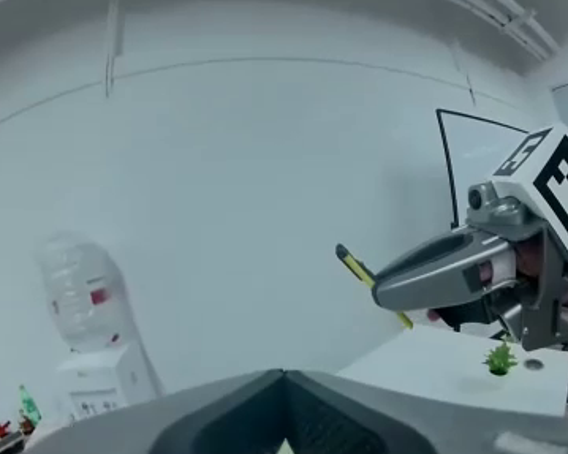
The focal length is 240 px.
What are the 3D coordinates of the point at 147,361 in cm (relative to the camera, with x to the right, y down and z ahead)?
(-67.0, 64.8, 96.2)

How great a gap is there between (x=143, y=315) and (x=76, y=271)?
0.375 meters

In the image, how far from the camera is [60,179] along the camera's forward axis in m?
0.901

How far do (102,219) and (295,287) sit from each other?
0.983 metres

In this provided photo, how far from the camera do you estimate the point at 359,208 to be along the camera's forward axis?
4.099 feet

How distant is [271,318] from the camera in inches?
44.11

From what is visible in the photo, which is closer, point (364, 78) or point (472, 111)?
point (364, 78)

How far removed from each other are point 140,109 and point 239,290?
3.288 feet

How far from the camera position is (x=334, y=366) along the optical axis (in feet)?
3.914

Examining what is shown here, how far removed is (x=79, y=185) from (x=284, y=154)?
39.38 inches

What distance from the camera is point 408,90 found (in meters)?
1.373

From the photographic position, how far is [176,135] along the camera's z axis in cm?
104.3

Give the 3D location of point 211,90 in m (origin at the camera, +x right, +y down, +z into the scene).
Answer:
(-0.354, -0.679, 1.085)

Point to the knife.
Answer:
[359, 274]

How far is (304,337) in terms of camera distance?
1.156 metres

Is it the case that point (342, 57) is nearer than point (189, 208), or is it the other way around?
point (189, 208)

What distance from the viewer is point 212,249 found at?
1.069 metres

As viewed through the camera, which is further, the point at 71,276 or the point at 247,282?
the point at 247,282
